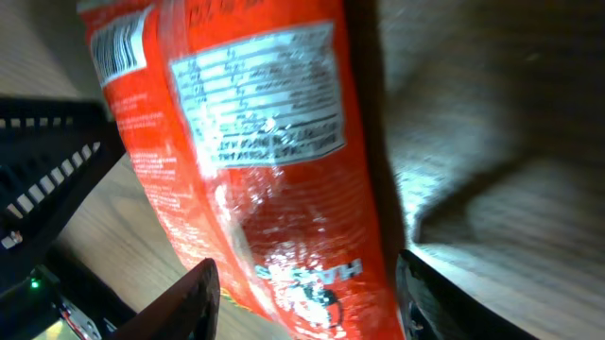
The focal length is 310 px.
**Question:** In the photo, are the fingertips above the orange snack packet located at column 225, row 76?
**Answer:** no

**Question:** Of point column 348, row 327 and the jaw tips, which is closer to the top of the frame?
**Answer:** the jaw tips

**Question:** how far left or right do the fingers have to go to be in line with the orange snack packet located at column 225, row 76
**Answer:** left by 0.017 m

